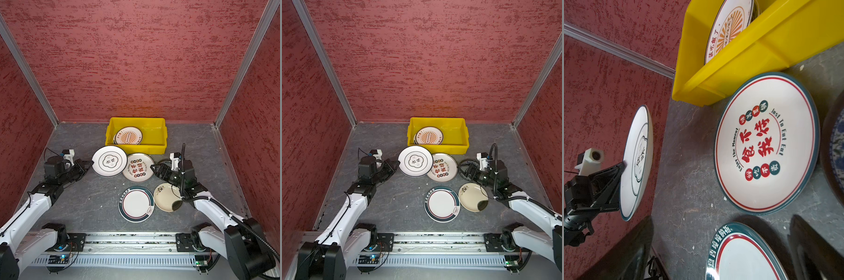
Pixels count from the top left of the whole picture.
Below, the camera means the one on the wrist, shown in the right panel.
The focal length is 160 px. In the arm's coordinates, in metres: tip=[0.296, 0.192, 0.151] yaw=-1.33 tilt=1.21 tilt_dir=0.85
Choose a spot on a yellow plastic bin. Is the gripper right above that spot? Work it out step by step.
Yellow plastic bin: pixel (776, 55)
Spot straight below the gripper: (825, 218)
Error right in the image ≈ 0.009 m (as if seen from straight overhead; perspective puts the point's pixel left of the landing spot)
Error up in the image ≈ 0.181 m
Image right, in the arm's axes = (cos(yaw), sin(yaw)) = (cos(-1.33), sin(-1.33)) = (0.238, -0.971)
Image up, in the arm's axes = (-sin(yaw), cos(yaw)) = (0.971, 0.238)
Move = error right × image right + error up × image up = 0.009 × (0.238, -0.971) + 0.181 × (0.971, 0.238) = (0.178, 0.034) m
Target = tip + move = (0.296, 0.192) + (0.178, 0.034) = (0.474, 0.226) m
Distance to move = √(0.178² + 0.034²) = 0.181 m
Lined up (within 0.02 m)? 0.181 ≥ 0.02, so no
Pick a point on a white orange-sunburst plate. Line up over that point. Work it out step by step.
White orange-sunburst plate: pixel (728, 32)
Spot straight below the gripper: (825, 218)
Error right in the image ≈ -0.087 m
Error up in the image ≈ 0.341 m
Image right, in the arm's axes = (cos(yaw), sin(yaw)) = (cos(-1.33), sin(-1.33)) = (0.238, -0.971)
Image up, in the arm's axes = (-sin(yaw), cos(yaw)) = (0.971, 0.238)
Move = error right × image right + error up × image up = -0.087 × (0.238, -0.971) + 0.341 × (0.971, 0.238) = (0.310, 0.166) m
Target = tip + move = (0.296, 0.192) + (0.310, 0.166) = (0.606, 0.358) m
Distance to move = √(0.310² + 0.166²) = 0.352 m
Lined up before the move (within 0.02 m)? 0.352 ≥ 0.02, so no
